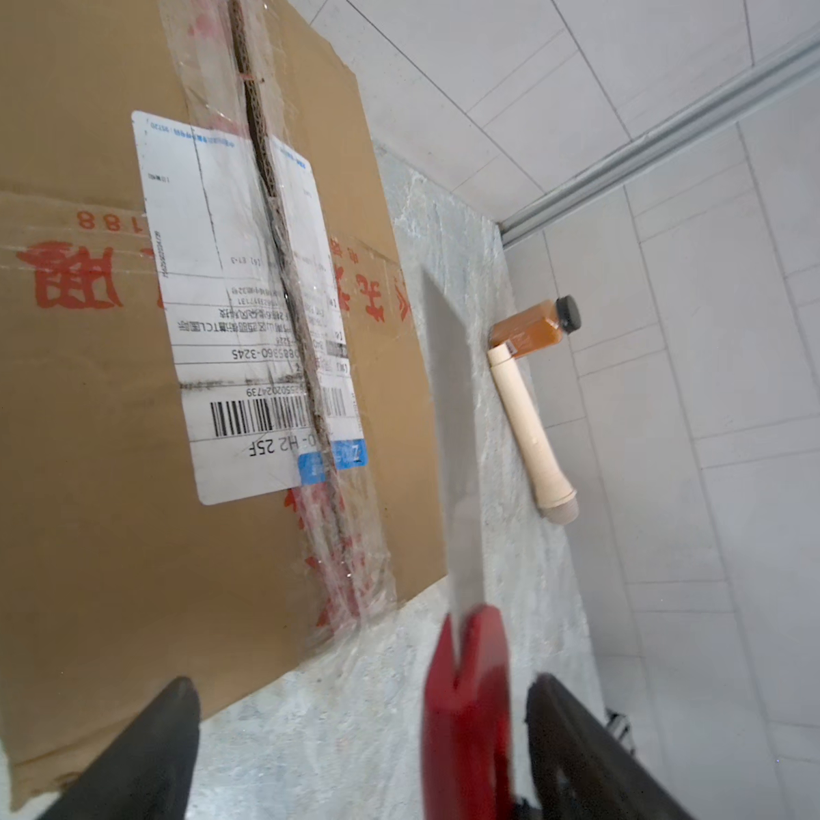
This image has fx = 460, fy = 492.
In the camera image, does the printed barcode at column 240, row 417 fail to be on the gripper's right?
yes
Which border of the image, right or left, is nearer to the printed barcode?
left
